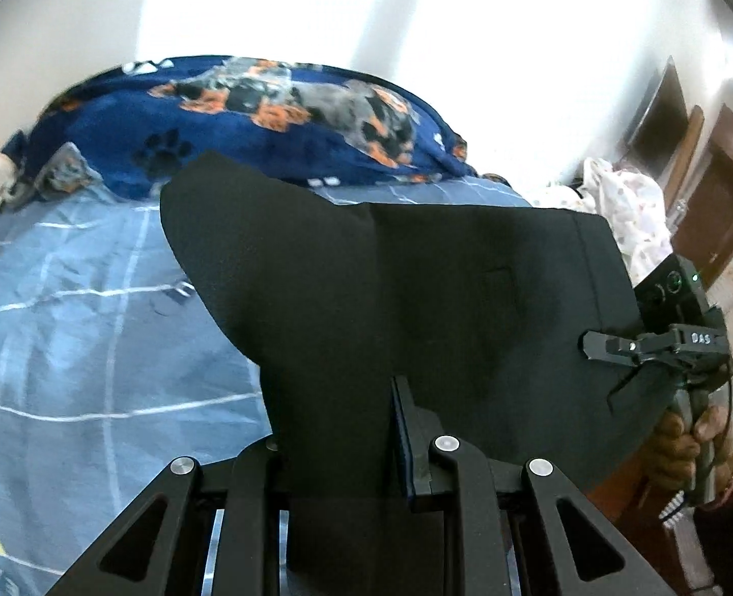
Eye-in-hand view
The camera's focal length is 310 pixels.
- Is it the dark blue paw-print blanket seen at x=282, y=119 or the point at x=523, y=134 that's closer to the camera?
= dark blue paw-print blanket seen at x=282, y=119
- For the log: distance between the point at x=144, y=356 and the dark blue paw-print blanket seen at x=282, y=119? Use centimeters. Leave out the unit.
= 33.8
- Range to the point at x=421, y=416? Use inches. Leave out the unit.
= 3.8
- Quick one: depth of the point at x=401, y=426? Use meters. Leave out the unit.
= 0.091
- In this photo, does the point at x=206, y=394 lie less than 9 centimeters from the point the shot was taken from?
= Nope.
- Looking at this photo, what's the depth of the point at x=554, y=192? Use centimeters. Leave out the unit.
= 94.3
